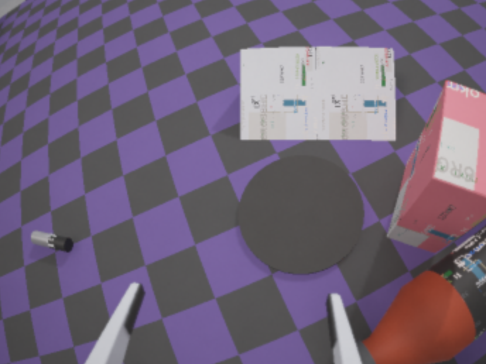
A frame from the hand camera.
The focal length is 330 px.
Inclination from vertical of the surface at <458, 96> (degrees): 90
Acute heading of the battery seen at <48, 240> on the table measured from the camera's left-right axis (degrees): 7
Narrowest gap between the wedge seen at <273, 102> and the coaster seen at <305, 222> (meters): 0.02
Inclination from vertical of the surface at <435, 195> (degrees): 0
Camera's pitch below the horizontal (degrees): 63
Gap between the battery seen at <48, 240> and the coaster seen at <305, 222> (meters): 0.16
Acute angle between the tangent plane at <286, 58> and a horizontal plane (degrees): 33
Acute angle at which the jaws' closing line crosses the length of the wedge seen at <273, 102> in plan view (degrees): 3
